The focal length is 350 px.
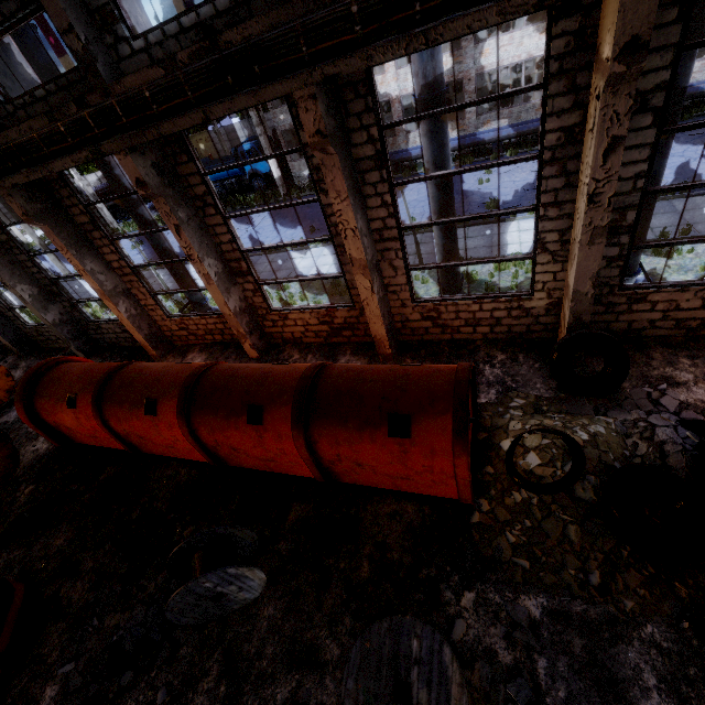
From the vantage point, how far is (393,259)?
28.2 ft

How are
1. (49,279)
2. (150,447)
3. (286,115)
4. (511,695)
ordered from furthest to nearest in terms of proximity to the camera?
(286,115), (49,279), (150,447), (511,695)

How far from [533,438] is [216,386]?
6.52m

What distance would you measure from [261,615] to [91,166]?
70.8 meters

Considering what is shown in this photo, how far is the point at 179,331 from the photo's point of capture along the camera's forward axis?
43.2ft

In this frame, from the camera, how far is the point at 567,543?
5.62m

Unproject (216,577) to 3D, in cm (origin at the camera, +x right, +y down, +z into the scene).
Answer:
(-216, 358, 561)

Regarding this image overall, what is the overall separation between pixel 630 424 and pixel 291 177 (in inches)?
1275

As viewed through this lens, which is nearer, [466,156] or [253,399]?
[253,399]

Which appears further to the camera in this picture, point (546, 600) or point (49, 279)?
point (49, 279)

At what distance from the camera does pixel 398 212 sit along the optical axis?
7801 mm

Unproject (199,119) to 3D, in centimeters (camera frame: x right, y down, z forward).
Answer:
(-286, -436, 660)

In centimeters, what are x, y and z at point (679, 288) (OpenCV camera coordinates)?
(671, -132, 725)

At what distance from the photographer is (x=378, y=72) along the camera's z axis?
30.2 meters

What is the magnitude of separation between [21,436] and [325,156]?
45.6 ft

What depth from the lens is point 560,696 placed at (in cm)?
454

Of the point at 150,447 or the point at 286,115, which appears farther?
the point at 286,115

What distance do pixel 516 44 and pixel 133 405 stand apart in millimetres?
25582

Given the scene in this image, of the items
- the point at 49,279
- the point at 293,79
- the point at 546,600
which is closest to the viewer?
the point at 546,600

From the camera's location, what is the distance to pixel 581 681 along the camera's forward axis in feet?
15.0

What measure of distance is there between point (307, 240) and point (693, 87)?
22132mm

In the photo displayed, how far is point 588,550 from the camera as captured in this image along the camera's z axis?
549cm

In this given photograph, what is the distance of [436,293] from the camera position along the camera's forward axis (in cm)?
1253
